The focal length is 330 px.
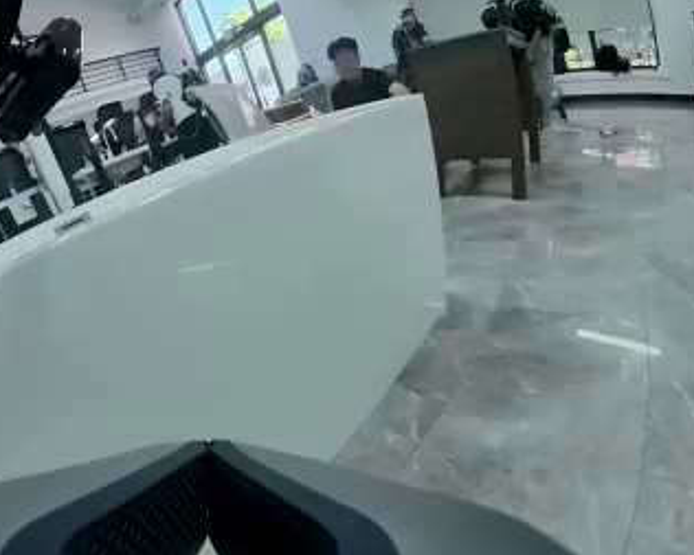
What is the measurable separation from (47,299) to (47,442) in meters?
0.134

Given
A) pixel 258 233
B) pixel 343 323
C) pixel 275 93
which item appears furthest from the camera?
pixel 275 93

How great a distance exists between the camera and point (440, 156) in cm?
168.7

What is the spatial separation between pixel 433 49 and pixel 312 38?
16.852 feet

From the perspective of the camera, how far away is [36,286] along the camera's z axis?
0.178 m

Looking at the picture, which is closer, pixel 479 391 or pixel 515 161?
pixel 479 391

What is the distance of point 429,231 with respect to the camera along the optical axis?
32.55 inches

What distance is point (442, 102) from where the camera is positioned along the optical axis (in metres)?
1.543

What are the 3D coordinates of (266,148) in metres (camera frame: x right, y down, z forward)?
(-0.086, -0.153, 0.371)

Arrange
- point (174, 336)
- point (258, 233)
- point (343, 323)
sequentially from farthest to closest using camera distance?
point (343, 323) → point (258, 233) → point (174, 336)

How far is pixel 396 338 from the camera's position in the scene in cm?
74.4

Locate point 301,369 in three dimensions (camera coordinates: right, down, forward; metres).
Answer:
(-0.061, 0.134, 0.480)

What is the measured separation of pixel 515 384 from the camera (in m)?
0.716

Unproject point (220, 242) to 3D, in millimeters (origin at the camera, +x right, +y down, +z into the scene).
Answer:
(-128, -38, 329)

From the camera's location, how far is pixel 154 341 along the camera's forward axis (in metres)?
0.275

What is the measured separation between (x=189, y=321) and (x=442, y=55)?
164.6 cm

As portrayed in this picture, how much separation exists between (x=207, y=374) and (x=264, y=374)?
0.093m

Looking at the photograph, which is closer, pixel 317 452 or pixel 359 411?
pixel 317 452

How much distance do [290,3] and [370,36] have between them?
5.493ft

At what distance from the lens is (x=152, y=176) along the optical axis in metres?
0.883

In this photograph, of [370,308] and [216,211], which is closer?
[216,211]

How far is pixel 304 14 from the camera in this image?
203.23 inches

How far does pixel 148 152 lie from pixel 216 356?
9.613 ft
